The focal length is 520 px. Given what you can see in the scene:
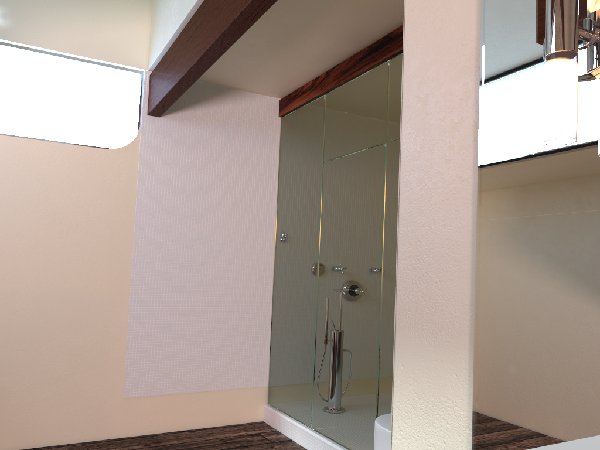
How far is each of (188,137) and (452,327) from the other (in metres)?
3.14

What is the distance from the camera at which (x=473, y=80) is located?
968mm

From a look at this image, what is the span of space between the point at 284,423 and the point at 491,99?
10.5ft

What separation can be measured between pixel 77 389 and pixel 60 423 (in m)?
0.23

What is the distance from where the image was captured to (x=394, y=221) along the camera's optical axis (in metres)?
2.78

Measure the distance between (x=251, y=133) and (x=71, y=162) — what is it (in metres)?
1.31

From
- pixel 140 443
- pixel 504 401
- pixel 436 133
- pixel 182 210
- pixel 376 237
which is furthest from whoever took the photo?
pixel 182 210

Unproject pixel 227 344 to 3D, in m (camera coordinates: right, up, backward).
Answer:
(-0.54, -0.73, -3.85)

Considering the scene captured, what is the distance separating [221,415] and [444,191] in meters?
3.26

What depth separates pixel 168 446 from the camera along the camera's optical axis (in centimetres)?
338

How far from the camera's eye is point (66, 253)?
10.9 ft

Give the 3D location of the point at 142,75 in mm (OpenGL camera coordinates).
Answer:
(-1108, 1200, -3656)

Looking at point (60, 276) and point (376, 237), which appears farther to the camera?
point (60, 276)

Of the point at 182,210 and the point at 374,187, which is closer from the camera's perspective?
the point at 374,187

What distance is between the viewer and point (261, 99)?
4064 mm

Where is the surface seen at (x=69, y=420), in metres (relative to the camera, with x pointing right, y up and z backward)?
(-1.48, -1.12, -3.34)

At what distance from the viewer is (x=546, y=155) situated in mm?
801

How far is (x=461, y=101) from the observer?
39.0 inches

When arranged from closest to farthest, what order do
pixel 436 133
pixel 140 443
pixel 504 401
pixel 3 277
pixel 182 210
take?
pixel 504 401 < pixel 436 133 < pixel 3 277 < pixel 140 443 < pixel 182 210

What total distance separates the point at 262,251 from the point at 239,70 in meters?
1.33

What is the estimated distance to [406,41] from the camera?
1156 millimetres

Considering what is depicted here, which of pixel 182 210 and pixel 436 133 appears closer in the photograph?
pixel 436 133

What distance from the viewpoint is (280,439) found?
3588 millimetres
